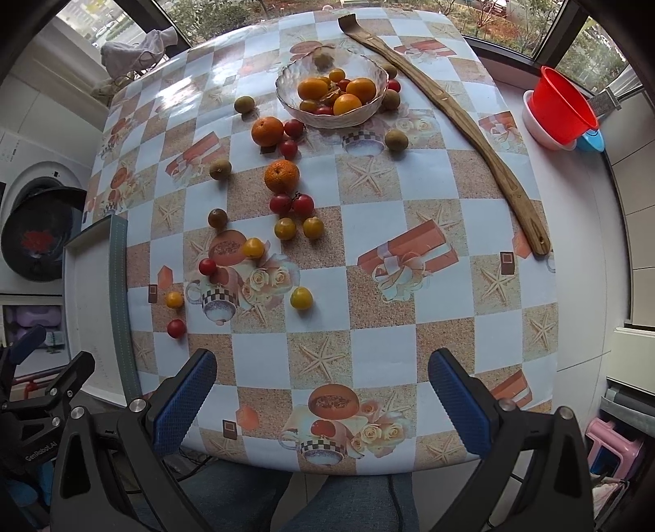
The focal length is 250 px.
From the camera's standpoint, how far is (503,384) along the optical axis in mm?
210

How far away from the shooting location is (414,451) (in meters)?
0.217

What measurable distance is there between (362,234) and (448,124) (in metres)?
0.186

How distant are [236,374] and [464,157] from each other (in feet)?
1.193

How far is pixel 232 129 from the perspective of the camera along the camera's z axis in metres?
0.281

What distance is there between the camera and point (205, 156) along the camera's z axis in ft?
0.933

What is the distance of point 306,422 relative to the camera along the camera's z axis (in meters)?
0.243

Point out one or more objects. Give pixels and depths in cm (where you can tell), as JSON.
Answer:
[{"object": "red bucket", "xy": [563, 106]}, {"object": "tray", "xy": [88, 311]}, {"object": "long wooden stick", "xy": [462, 122], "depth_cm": 22.3}]

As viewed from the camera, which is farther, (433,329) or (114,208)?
(114,208)

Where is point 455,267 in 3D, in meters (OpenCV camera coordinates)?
(0.137, -0.012, 0.231)

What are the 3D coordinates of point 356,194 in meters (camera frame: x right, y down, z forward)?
(0.037, -0.088, 0.251)

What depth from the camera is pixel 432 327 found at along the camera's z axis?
0.232 metres

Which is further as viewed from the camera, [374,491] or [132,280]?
[132,280]

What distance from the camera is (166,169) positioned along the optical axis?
0.295 metres

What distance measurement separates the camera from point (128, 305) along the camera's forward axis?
0.293 metres

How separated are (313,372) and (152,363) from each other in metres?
0.232

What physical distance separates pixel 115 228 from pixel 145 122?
227mm

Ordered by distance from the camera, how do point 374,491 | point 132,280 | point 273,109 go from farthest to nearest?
point 132,280 → point 273,109 → point 374,491
